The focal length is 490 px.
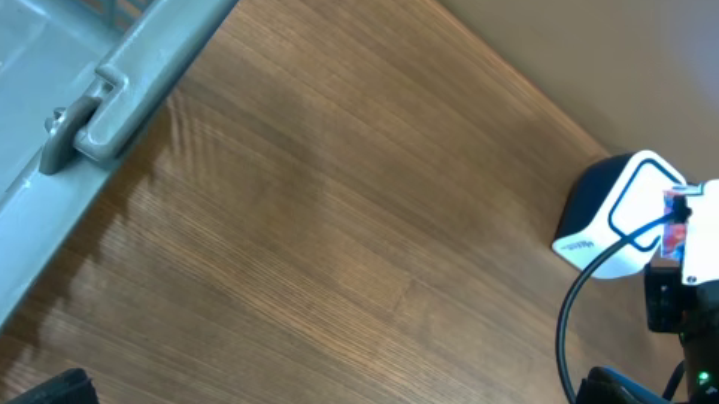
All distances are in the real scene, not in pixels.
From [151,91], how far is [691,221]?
1.264 feet

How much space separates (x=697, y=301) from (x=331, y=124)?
32.6 cm

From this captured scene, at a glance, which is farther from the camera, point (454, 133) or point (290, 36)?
point (454, 133)

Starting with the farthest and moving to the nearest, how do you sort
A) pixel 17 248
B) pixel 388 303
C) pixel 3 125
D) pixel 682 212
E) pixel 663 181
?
pixel 663 181, pixel 388 303, pixel 682 212, pixel 3 125, pixel 17 248

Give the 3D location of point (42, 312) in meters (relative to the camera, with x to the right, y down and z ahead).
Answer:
(-0.229, 0.080, 0.335)

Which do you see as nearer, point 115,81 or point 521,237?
point 115,81

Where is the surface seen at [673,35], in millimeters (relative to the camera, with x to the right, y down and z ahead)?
(287, -153, 458)

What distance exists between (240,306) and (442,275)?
0.199 meters

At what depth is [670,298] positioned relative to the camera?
1.258 ft

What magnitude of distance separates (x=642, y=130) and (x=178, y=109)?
1.647ft

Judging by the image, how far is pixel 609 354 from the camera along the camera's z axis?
55.2cm

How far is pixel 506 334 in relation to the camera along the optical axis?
1.634ft

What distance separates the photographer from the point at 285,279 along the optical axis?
16.29 inches

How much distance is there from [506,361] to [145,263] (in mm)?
359

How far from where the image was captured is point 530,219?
21.20 inches

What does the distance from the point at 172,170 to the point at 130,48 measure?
0.930 feet

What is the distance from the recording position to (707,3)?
16.65 inches

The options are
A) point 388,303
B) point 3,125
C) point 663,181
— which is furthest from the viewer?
point 663,181

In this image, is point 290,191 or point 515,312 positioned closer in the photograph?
point 290,191

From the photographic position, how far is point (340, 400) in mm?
414

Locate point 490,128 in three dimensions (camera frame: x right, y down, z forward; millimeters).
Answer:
(141, -79, 538)

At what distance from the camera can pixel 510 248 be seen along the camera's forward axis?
0.521 metres

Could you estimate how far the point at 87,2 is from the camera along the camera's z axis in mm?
358
